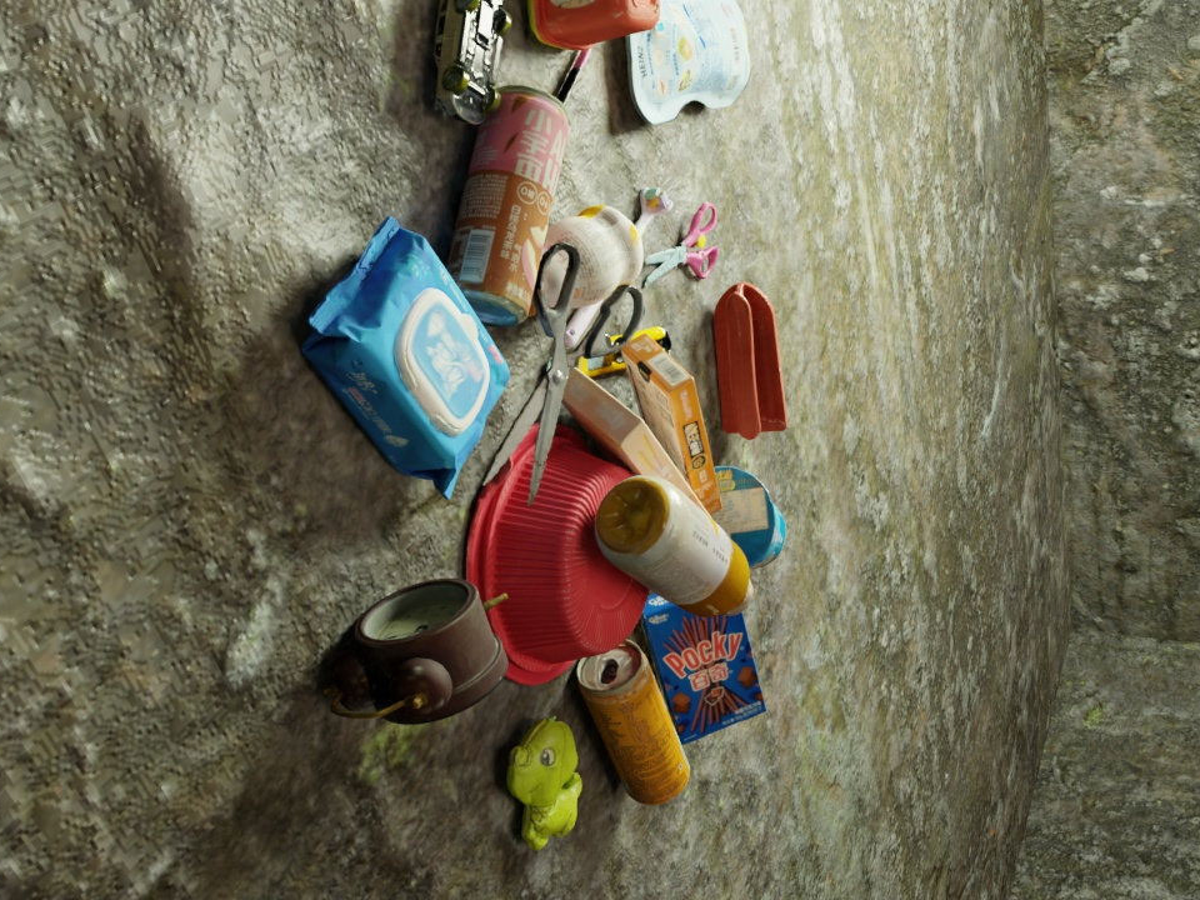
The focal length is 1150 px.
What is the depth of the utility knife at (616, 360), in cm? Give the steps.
Edge pixels: (582, 372), (668, 333)
Actual size parallel to the image plane ~ 7.5 cm
Size in pixels = sqrt((668 - 582)**2 + (372 - 333)**2) = 94 px
Distance from the camera = focal length * actual size / size in pixels = 1150 * 7.5 / 94 = 91.8 cm
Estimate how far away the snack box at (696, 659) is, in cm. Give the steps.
Edge pixels: (652, 594), (697, 739)
Actual size parallel to the image plane ~ 13.5 cm
Size in pixels = sqrt((697 - 652)**2 + (739 - 594)**2) = 152 px
Distance from the camera = focal length * actual size / size in pixels = 1150 * 13.5 / 152 = 102.1 cm
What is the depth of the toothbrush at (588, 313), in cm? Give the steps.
Edge pixels: (644, 187), (570, 345)
Actual size parallel to the image plane ~ 13.7 cm
Size in pixels = sqrt((644 - 570)**2 + (345 - 187)**2) = 174 px
Distance from the camera = focal length * actual size / size in pixels = 1150 * 13.7 / 174 = 90.5 cm
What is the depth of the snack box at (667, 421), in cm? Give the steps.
Edge pixels: (648, 336), (704, 507)
Actual size parallel to the image plane ~ 14.5 cm
Size in pixels = sqrt((704 - 648)**2 + (507 - 336)**2) = 180 px
Distance from the camera = focal length * actual size / size in pixels = 1150 * 14.5 / 180 = 92.6 cm
